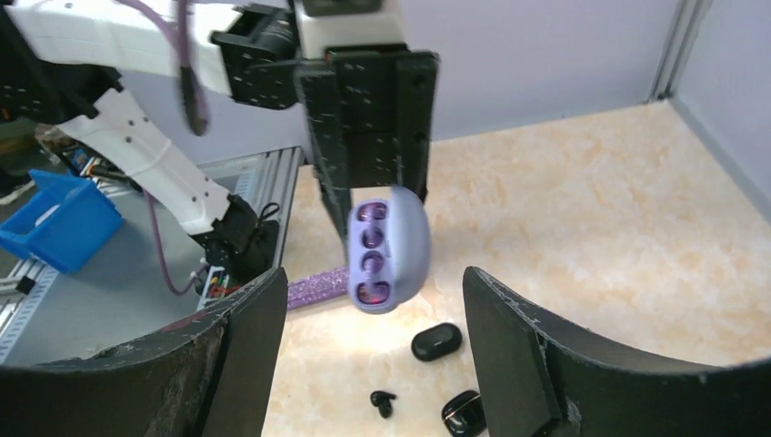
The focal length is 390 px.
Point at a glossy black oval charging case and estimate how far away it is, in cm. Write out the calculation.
Location: (437, 341)
Edges: (412, 352), (460, 332)
Span in the image = sqrt((460 - 412)^2 + (352 - 332)^2) = 52 px
Actual span: about 6.7 cm
Depth = focal length * actual span / span in the image = 390 * 6.7 / 52 = 50.2 cm
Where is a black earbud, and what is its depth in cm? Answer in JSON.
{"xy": [381, 398], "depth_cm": 47.6}
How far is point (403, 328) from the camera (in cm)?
54.0
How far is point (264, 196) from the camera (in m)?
0.77
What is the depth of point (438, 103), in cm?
77.4
